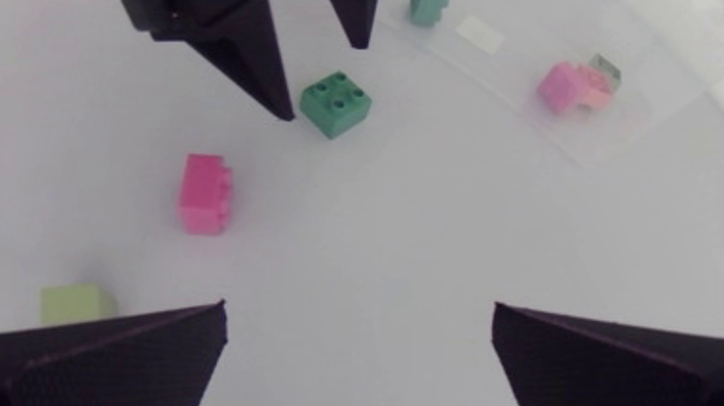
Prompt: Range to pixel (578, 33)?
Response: Estimated at 24 centimetres.

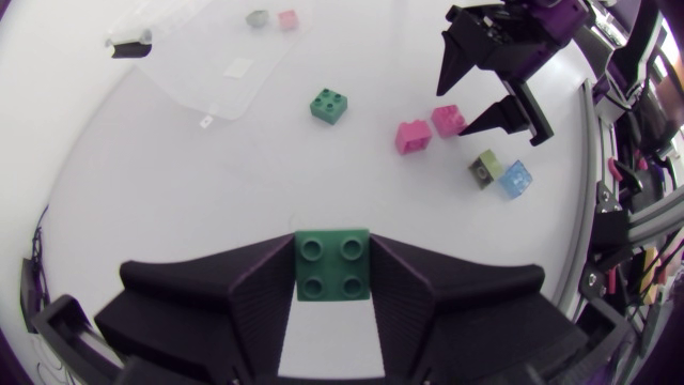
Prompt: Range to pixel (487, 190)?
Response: Estimated at 23 centimetres.

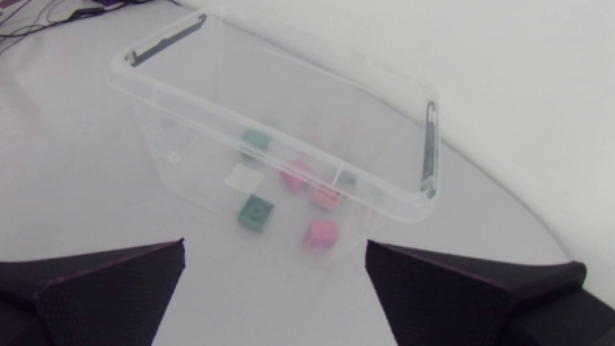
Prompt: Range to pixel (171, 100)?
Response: Estimated at 19 centimetres.

